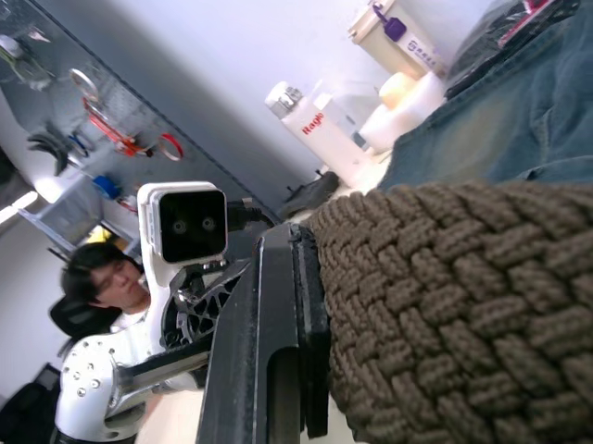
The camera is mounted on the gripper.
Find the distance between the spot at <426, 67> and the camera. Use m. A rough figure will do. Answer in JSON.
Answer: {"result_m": 0.59}
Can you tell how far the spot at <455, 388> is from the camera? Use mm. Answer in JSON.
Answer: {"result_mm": 51}
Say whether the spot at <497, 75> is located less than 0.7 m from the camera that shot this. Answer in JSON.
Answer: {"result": true}
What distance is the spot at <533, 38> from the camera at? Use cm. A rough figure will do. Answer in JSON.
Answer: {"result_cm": 43}
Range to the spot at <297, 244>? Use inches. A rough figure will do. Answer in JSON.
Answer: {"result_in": 3}
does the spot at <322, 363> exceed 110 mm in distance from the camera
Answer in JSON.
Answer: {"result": false}
